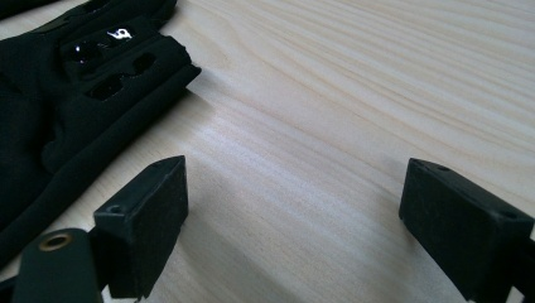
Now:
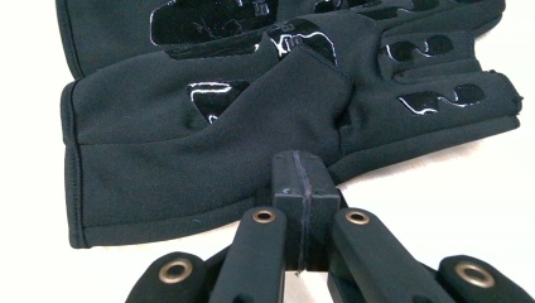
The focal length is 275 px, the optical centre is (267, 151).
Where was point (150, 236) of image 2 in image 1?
out of view
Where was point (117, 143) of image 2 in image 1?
out of view
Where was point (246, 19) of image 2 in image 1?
out of view
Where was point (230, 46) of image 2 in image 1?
out of view
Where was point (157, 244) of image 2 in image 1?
out of view
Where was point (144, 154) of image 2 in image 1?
out of view
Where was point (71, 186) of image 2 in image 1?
out of view
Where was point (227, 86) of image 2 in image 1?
out of view
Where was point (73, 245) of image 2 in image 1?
out of view
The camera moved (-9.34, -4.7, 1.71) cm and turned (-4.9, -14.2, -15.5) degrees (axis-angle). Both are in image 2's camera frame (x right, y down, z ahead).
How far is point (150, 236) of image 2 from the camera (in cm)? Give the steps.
Same point in image 1: out of view, so can't triangulate
Depth by eye ~ 10.0 cm
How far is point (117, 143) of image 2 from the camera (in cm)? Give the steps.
Same point in image 1: out of view, so can't triangulate
Depth by eye ~ 11.8 cm
